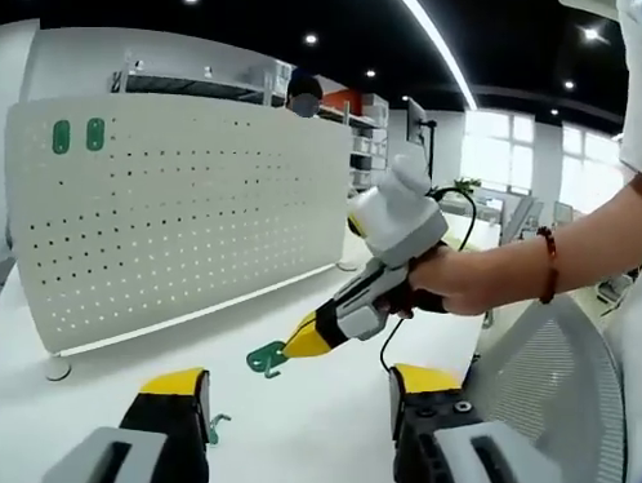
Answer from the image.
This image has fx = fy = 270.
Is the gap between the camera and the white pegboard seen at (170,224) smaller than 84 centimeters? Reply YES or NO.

YES

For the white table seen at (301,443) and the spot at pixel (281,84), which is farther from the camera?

the spot at pixel (281,84)

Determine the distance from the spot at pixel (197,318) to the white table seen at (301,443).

about 29.9 centimeters

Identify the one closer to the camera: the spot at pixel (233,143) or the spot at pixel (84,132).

the spot at pixel (84,132)

